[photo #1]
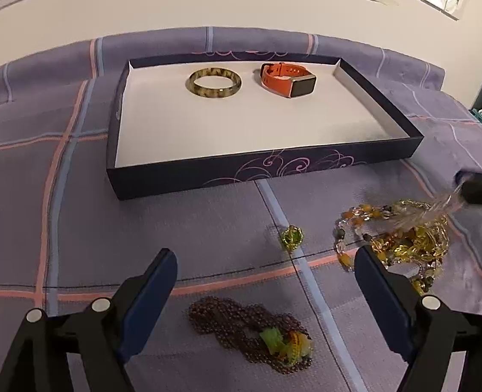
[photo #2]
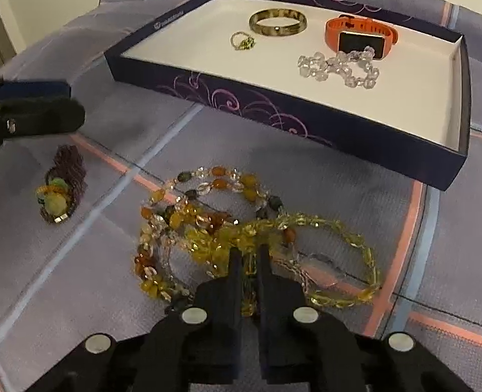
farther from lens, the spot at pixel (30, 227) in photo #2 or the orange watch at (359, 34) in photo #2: the orange watch at (359, 34) in photo #2
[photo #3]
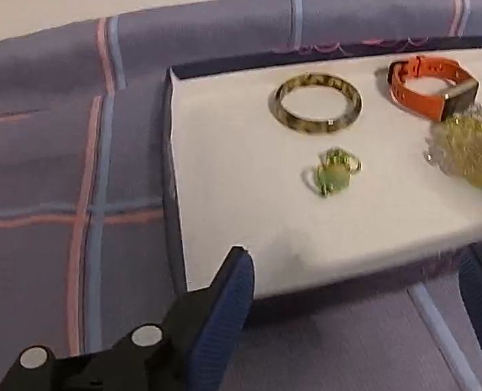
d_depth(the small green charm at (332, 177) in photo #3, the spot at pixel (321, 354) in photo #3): 5.5 centimetres
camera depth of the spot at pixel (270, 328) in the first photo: 13.3 centimetres
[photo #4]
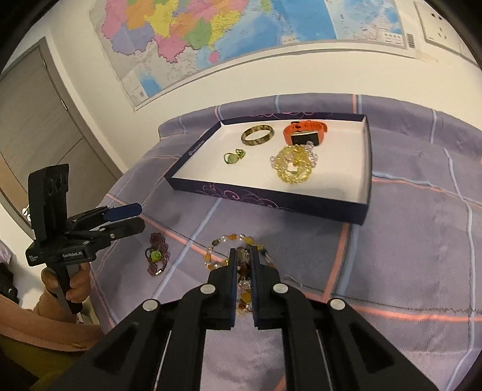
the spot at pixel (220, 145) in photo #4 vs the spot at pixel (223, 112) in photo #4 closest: the spot at pixel (220, 145) in photo #4
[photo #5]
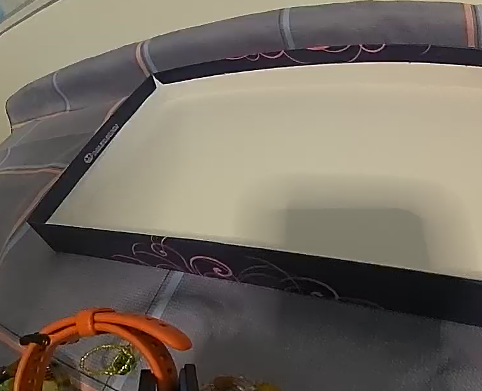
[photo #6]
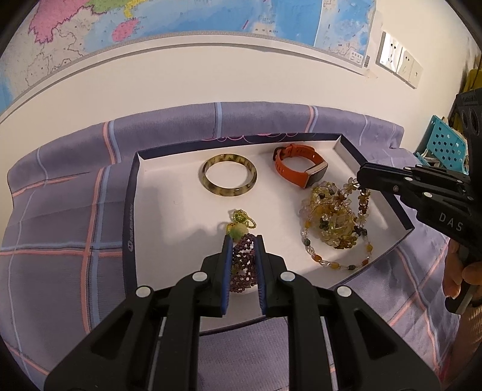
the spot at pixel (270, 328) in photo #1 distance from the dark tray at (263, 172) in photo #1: 11.3 centimetres
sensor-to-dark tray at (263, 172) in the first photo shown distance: 20.0 centimetres
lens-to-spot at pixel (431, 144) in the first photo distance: 27.5 centimetres
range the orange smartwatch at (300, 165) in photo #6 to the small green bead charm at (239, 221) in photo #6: 12.1 centimetres
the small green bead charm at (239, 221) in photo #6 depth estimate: 16.8 centimetres
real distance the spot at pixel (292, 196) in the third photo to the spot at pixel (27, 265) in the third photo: 16.3 centimetres
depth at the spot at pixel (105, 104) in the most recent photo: 19.2 centimetres
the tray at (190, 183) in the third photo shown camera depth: 25.0 centimetres
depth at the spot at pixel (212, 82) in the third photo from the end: 39.3 centimetres
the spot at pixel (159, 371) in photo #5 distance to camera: 11.4 centimetres
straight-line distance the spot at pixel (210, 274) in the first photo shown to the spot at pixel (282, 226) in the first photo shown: 6.1 centimetres
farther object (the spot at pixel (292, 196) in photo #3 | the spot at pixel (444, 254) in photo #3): the spot at pixel (292, 196) in photo #3
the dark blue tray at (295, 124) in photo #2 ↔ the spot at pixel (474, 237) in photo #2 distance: 12.9 centimetres
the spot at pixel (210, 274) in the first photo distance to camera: 15.4 centimetres
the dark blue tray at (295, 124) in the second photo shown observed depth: 18.6 centimetres
